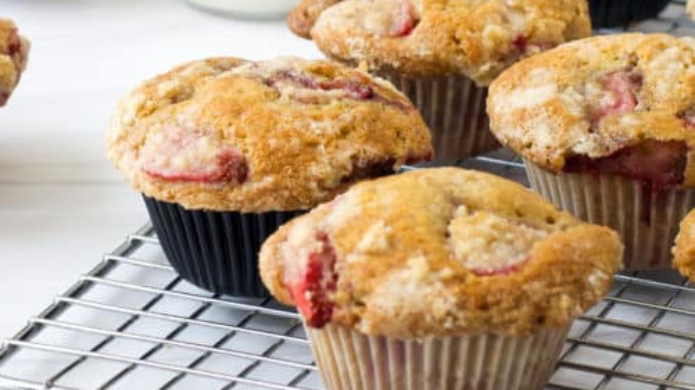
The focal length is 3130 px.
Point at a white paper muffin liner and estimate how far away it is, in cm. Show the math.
Pixel: (436, 376)
Edges: (322, 376), (550, 376)
Span in pixels = 550 - 322 = 228 px
True span ≈ 5.4 cm
Depth = focal length × true span / span in pixels = 3130 × 5.4 / 228 = 74.1 cm
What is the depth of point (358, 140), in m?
0.816
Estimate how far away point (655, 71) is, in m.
0.848
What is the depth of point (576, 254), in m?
0.743
